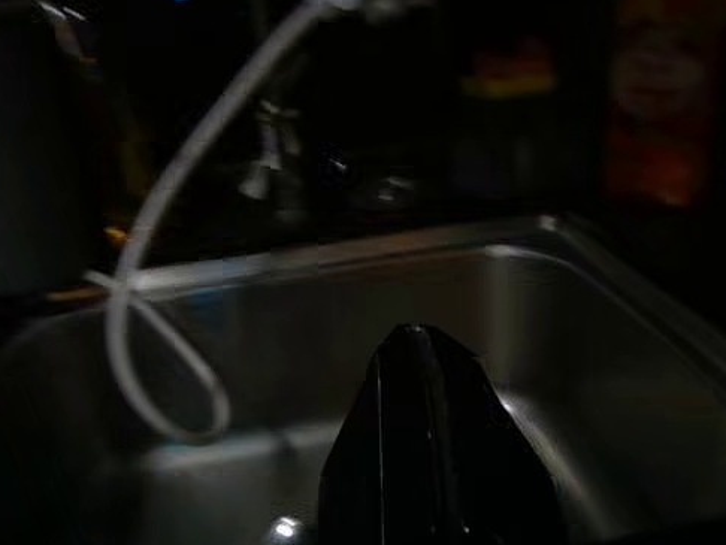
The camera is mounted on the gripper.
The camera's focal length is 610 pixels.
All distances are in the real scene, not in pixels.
- Distance between point column 453, row 278 and point column 619, row 300 please
Reply in plain English.
- My estimate is 163mm.
- In this picture, how far from the camera is point column 30, row 172? Reply in plain English.
- Looks like 500mm.
- What's the distance from my viewpoint to point column 619, row 300? Reply in plain English.
- The camera is 481mm from point column 619, row 300.
- Distance to point column 203, row 385 exceeds distance to point column 23, row 211 by how much? Reply in plain English.
- Roughly 90mm farther from the camera.
